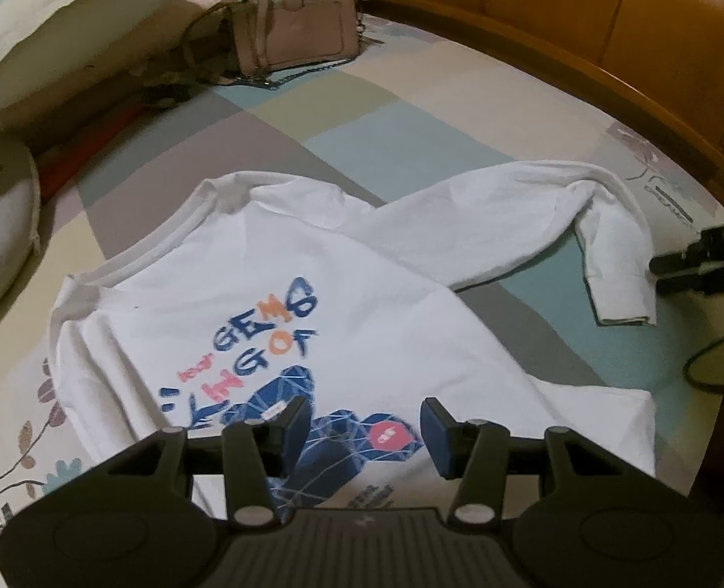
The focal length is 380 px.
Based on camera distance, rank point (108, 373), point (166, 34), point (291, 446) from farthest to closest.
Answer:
point (166, 34)
point (108, 373)
point (291, 446)

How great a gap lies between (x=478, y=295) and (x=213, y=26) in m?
0.59

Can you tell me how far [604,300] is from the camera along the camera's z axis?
28.0 centimetres

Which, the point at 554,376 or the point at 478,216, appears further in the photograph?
the point at 478,216

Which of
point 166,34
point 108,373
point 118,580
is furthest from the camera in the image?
point 166,34

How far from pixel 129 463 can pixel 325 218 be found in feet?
0.89

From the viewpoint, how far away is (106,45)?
1.152 feet

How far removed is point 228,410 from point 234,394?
12 millimetres

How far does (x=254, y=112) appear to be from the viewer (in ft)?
1.39

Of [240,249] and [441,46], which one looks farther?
[441,46]

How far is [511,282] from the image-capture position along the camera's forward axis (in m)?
0.29

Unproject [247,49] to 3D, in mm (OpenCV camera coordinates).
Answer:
(-169, -369, 456)

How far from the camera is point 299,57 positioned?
0.50 meters

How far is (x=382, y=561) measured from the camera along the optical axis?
0.156 feet

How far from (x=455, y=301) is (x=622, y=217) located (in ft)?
0.89

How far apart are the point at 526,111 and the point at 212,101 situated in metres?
0.45

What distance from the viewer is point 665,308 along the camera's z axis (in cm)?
28.6

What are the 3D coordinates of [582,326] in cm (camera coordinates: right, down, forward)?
(18.4, 2.5, 27.3)

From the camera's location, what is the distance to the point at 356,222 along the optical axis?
0.32m

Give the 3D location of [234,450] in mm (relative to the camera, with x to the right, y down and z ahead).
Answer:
(-31, 38, 83)

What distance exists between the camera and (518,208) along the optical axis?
340 millimetres

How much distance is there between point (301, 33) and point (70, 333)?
1.673ft
